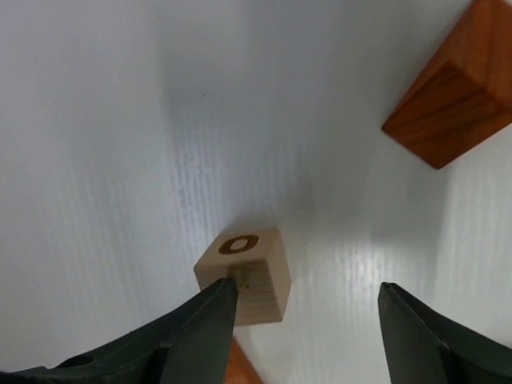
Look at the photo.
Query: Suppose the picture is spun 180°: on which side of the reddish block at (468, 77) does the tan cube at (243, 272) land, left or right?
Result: right
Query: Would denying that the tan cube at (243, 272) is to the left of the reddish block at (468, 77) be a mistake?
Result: yes
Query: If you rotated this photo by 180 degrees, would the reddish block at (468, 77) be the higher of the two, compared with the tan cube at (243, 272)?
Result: no
